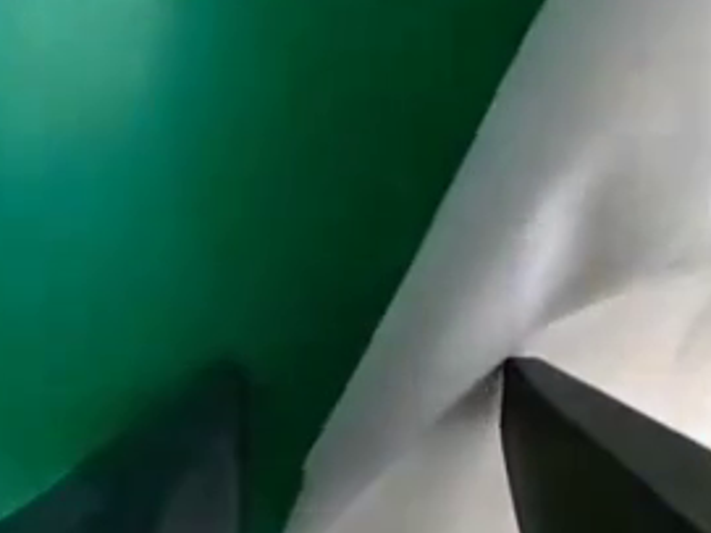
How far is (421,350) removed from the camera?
10.7 cm

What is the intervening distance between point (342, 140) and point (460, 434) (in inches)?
1.70

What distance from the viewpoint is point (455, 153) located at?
0.114 m

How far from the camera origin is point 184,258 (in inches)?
3.82

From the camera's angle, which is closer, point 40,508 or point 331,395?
point 40,508

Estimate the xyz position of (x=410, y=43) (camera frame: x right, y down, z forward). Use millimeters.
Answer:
(7, -27, 106)

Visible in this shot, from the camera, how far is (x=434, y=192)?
0.113 m

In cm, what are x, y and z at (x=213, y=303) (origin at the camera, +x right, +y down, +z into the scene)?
(-1.7, 0.4, 10.1)

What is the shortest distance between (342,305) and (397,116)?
0.082 ft

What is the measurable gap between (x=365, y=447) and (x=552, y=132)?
45mm

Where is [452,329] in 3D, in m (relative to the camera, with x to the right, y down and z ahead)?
(0.012, 0.008, 0.106)

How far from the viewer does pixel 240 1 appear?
9.2cm

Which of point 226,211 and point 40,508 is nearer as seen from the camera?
point 40,508

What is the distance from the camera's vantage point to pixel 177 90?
91 mm

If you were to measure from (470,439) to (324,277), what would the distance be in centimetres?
3.1

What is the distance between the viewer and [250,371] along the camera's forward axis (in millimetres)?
106

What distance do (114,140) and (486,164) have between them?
0.045 m

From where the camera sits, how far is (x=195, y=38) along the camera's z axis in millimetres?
91

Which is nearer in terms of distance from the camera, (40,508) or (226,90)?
(40,508)

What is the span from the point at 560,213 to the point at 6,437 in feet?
0.230

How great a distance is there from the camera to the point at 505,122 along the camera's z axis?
0.346 feet
